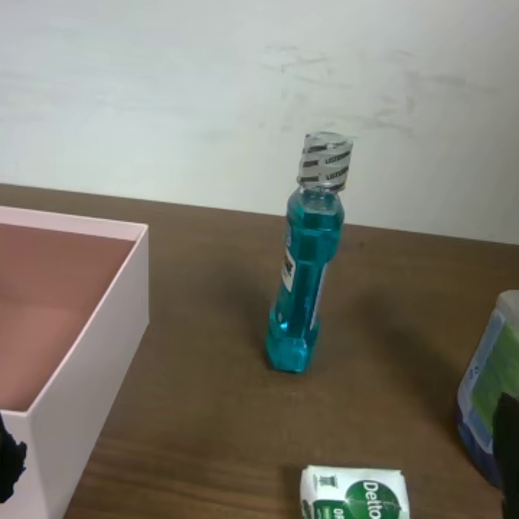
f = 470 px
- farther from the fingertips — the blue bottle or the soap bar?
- The blue bottle.
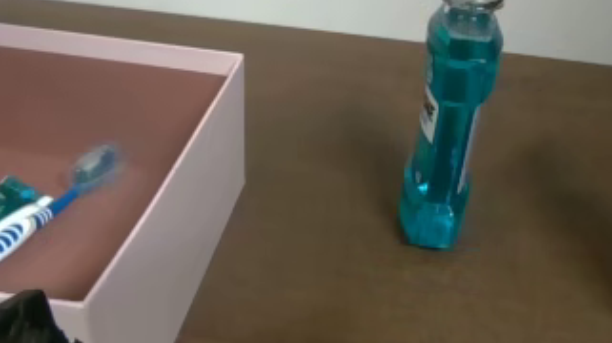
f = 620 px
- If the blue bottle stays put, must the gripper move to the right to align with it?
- Yes.
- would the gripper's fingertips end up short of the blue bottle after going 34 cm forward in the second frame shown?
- No.
